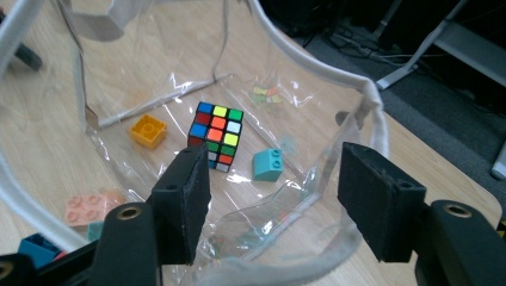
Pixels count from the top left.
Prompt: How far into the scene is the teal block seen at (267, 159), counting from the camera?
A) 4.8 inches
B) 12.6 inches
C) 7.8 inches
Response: B

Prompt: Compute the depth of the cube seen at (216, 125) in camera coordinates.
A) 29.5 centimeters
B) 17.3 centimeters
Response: A

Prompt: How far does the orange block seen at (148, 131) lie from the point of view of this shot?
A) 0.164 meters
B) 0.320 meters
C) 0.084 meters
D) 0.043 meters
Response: B

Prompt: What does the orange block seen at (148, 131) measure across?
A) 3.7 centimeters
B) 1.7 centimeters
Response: A

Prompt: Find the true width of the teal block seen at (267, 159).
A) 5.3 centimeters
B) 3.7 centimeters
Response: B

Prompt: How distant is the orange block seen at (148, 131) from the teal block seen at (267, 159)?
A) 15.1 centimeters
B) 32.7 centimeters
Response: A

